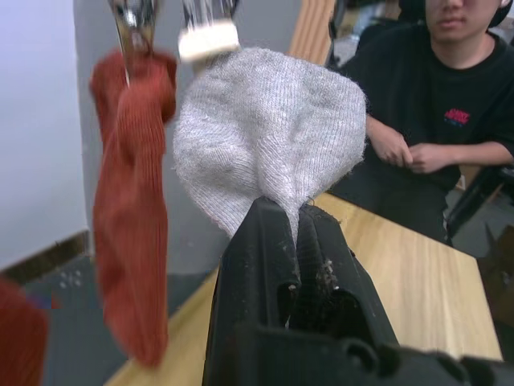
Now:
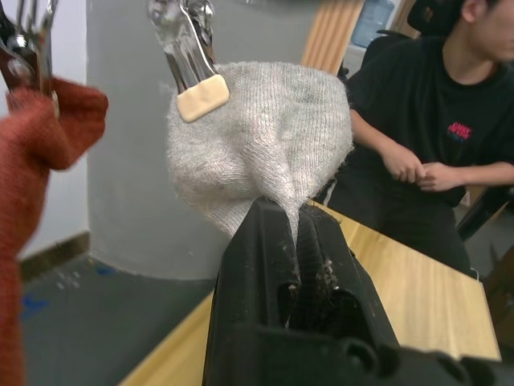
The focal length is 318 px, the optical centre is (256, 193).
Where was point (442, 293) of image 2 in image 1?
[437, 269]
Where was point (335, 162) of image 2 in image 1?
moved
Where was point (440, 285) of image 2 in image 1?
[435, 261]
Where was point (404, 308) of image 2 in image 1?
[400, 284]
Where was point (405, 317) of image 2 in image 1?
[402, 293]
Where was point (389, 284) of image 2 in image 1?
[385, 262]
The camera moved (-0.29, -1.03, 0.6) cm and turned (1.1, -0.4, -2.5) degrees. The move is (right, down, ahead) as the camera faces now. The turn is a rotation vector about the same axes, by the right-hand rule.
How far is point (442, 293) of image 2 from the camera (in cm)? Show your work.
In image 1: (437, 269)
Lens distortion: small
Corrected for the turn = (437, 269) rotated by (-1.1, 0.4, 2.5) degrees = (437, 284)
Parallax in y = 284 − 293 = -9 px, too small to triangulate
Estimated depth ≈ 40.1 cm
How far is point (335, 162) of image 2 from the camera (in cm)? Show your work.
In image 1: it moved, so can't triangulate
Estimated depth ≈ 10.4 cm
